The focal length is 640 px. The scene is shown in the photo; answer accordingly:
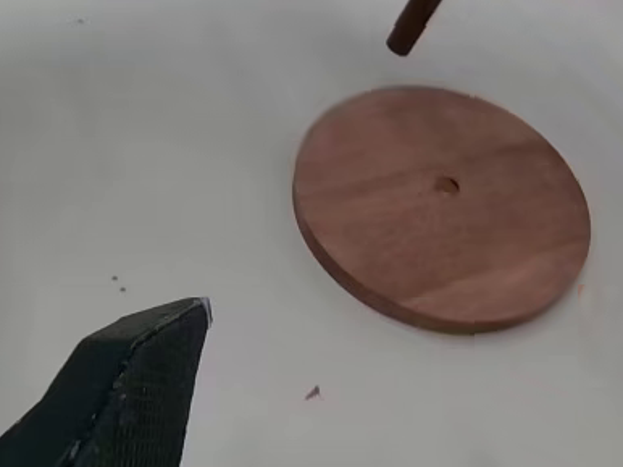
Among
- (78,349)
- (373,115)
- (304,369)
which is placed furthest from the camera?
(373,115)

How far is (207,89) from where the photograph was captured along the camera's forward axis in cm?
30.7

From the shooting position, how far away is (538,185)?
0.286m

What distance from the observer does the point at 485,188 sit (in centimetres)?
28.1

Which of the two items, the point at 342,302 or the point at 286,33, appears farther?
the point at 286,33

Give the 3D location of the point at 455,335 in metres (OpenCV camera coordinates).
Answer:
(0.057, 0.040, 0.244)

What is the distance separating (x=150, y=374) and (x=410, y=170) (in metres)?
0.217

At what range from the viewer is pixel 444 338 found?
0.797 feet

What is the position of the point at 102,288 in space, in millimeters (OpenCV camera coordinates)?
(-76, 20, 238)

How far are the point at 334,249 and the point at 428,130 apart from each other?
0.281ft

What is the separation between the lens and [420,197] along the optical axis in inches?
10.73

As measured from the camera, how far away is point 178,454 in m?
0.090

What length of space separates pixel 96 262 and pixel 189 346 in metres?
0.161

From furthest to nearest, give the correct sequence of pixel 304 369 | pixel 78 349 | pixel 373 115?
pixel 373 115 > pixel 304 369 > pixel 78 349

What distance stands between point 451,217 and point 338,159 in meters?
0.055

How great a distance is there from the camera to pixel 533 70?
1.151ft

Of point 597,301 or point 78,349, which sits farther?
point 597,301

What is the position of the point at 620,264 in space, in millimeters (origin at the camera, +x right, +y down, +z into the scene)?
(139, 14, 274)

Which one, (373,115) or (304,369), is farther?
(373,115)

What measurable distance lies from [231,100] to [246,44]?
0.140 ft

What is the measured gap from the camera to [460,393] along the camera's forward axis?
0.751 ft

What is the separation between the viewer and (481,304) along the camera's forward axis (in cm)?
24.4

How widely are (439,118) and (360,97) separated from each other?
0.129 feet
